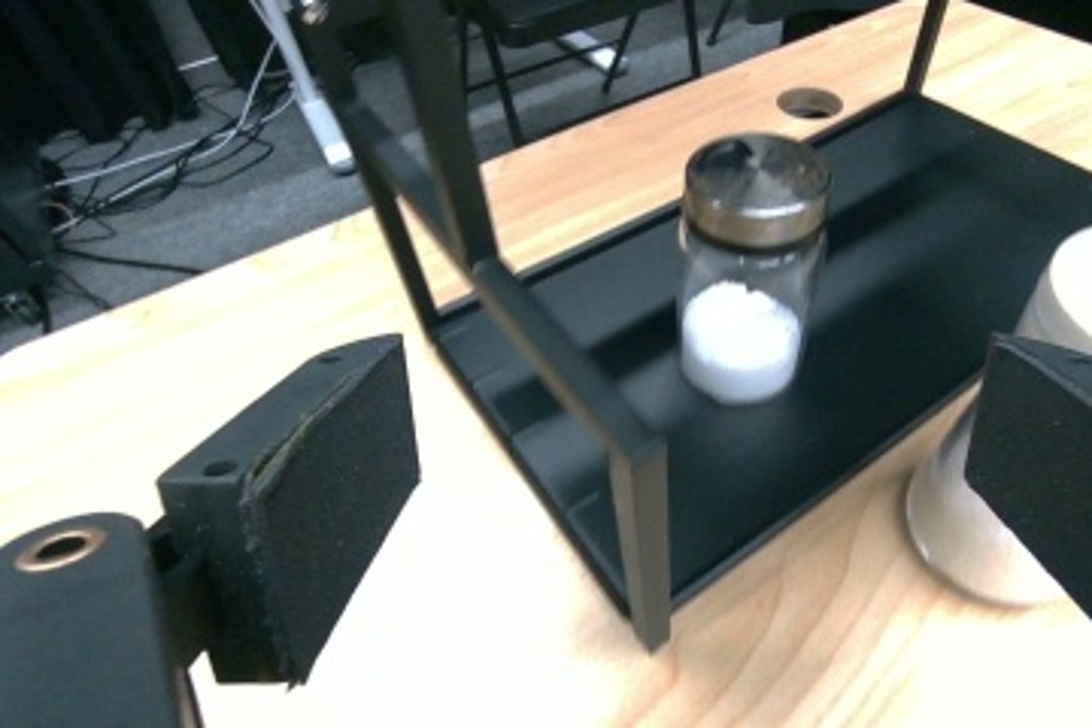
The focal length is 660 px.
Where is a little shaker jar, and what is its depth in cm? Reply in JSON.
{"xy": [759, 177], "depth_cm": 22.8}
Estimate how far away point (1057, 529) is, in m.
0.084
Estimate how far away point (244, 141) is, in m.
2.085
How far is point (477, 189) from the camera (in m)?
0.156
